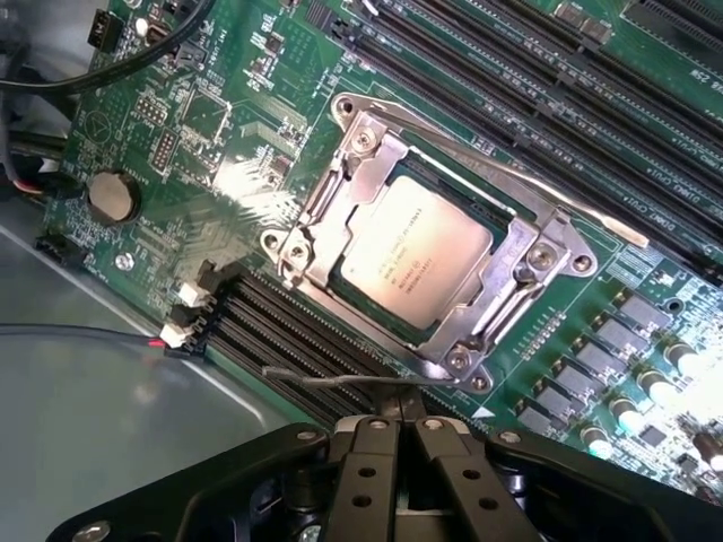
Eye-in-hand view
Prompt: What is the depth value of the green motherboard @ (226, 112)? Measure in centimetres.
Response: About 16.1 centimetres

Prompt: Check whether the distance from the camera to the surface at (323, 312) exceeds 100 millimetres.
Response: Yes

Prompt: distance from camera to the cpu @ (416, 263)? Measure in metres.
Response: About 0.151 metres

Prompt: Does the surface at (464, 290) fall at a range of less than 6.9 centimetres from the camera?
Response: No

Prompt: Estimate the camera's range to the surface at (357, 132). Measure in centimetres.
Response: About 14.7 centimetres

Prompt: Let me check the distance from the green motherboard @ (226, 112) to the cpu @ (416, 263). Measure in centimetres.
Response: About 8.8 centimetres

